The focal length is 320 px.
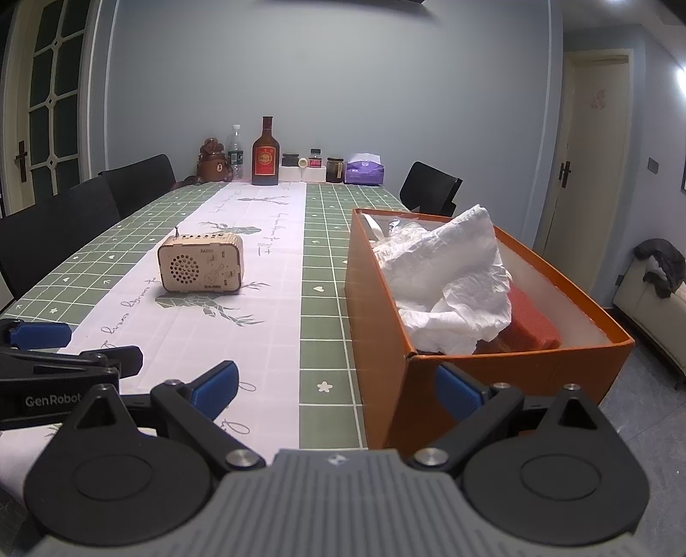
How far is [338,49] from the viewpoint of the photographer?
3.314 ft

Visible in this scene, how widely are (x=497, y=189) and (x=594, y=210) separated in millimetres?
1328

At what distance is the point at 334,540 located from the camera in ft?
0.119

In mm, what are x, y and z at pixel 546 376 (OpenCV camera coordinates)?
(137, 58, 174)

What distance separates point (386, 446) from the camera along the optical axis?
19.1 cm

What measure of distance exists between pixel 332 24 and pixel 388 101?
0.409m

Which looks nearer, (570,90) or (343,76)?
(343,76)

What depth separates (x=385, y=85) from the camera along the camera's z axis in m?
1.092

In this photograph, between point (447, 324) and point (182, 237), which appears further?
point (182, 237)

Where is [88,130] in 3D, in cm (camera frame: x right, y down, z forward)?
(-113.6, -72.6, 100.6)

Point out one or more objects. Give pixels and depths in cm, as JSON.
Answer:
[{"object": "red block", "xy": [530, 326], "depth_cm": 25.0}, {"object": "green checked tablecloth", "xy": [326, 266], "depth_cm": 52.1}, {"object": "box", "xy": [515, 373], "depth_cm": 16.9}]

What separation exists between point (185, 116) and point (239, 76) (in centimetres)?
27.5

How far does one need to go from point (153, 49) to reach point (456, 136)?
136.8 cm

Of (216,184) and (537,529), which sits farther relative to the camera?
(216,184)

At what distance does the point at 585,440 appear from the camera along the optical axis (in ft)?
0.165

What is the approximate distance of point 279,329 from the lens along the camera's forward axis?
14.27 inches

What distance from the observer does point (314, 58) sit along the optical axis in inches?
40.28

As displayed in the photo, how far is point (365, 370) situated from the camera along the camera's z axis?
26.9cm
